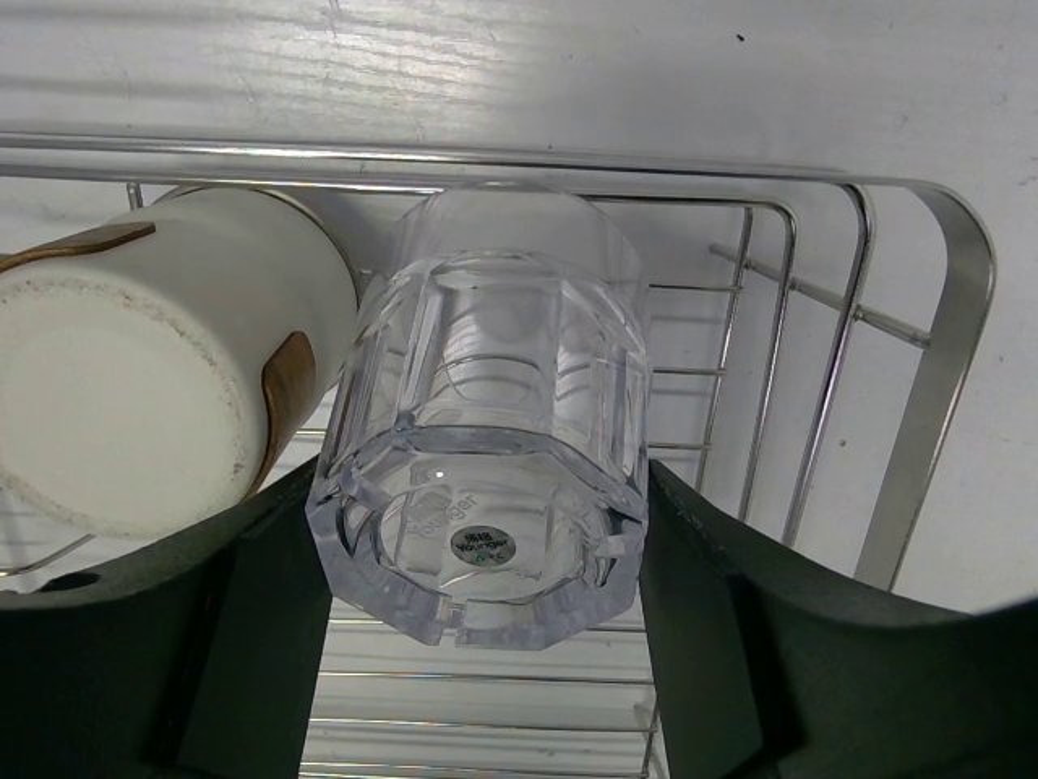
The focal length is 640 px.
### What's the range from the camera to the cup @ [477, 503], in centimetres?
~11.2 centimetres.

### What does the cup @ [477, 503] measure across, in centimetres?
~5.9 centimetres.

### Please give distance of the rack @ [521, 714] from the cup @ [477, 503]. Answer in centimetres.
~25.9 centimetres.

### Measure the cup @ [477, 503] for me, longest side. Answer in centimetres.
~10.8 centimetres.

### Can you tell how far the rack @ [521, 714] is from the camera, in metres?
~0.325 metres.

